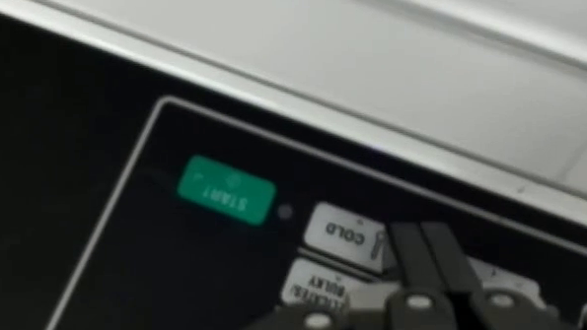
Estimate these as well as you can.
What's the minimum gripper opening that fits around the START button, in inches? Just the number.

0.5

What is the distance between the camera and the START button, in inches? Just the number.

7.3

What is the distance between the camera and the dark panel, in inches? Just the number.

7.0

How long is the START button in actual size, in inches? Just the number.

1.0

